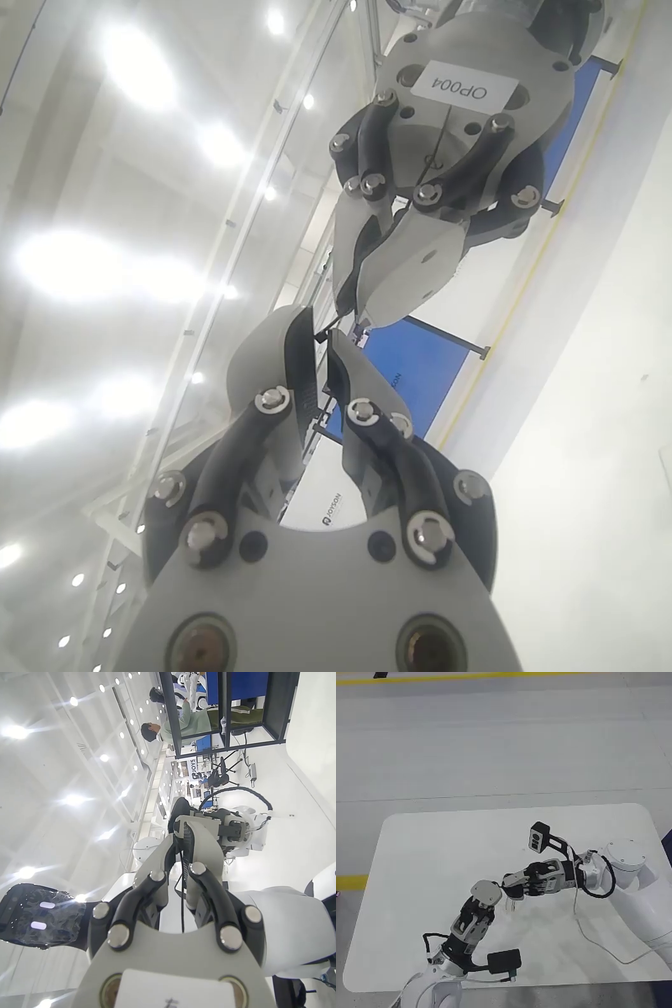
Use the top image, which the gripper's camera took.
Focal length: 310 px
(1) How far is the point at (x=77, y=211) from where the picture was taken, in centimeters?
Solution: 297.6 centimeters
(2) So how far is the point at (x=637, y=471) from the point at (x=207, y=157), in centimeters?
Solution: 487.5 centimeters
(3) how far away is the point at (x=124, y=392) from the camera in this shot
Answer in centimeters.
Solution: 423.1 centimeters
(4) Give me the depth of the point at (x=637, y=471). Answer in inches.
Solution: 11.4 inches
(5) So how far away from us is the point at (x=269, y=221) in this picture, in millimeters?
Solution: 5127 millimeters
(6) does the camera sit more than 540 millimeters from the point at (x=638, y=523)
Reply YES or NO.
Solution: NO
